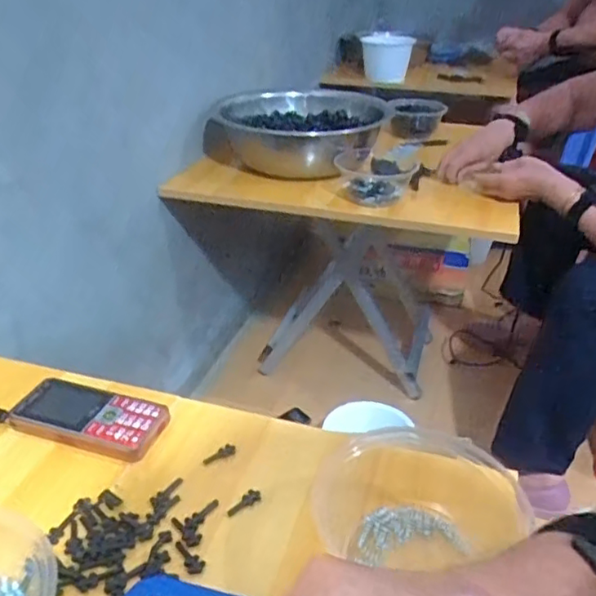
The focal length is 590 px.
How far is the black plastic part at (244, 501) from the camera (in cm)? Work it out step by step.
Edge pixels: (226, 513), (260, 492)
Physical size ≈ 3.0 cm
Apparent size = √((260 − 226)² + (513 − 492)²) = 40 px
Distance from the camera = focal length × physical size ÷ apparent size = 590 × 3.0 ÷ 40 = 44.2 cm
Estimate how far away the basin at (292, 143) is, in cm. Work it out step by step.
Edge pixels: (210, 117), (388, 117)
Physical size ≈ 34.5 cm
Apparent size = 388 − 210 = 178 px
Distance from the camera = focal length × physical size ÷ apparent size = 590 × 34.5 ÷ 178 = 114.4 cm
